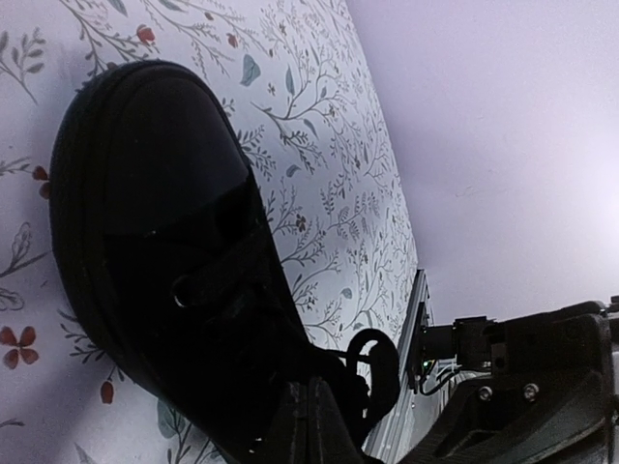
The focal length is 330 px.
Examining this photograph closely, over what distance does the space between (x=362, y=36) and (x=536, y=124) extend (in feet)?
1.30

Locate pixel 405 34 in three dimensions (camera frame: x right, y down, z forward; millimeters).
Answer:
(198, -387, 562)

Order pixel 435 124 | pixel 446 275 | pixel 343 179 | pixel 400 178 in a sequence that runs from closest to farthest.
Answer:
pixel 343 179 → pixel 435 124 → pixel 400 178 → pixel 446 275

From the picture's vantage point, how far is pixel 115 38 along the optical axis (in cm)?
11.2

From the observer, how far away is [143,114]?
0.08 m

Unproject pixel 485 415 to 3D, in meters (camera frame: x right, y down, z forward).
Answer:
(0.072, 0.076, 0.105)

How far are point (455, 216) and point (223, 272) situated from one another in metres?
0.66

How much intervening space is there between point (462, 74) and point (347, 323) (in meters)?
0.54

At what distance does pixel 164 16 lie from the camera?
0.14 m

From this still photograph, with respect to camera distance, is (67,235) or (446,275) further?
(446,275)

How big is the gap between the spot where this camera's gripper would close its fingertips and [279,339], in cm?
2.1

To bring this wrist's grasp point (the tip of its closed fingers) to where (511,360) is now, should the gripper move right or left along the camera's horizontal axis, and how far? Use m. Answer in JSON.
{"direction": "right", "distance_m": 0.097}

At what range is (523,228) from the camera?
0.61m

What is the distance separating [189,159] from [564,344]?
14.6 centimetres

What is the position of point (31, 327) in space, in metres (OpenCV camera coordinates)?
(-0.084, 0.030, 0.073)

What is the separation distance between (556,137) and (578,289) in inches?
14.88

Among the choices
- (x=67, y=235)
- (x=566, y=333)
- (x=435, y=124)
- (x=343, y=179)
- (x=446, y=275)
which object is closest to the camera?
(x=67, y=235)

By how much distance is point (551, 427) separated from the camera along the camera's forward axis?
0.07 meters

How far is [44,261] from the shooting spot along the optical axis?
8.2 cm

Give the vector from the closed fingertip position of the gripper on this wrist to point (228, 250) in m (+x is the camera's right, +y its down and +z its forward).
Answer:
(-0.024, -0.045, 0.003)

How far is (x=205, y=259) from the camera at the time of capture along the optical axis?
0.09 m

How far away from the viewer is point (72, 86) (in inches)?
3.73

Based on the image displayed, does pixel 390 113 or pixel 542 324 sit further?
pixel 390 113

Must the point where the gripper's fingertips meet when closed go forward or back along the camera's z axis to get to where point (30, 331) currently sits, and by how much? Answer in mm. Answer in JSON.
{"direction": "back", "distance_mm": 21}

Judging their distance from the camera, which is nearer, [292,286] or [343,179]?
[292,286]

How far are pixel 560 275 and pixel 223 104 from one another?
2.633 feet

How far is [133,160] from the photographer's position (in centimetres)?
7.4
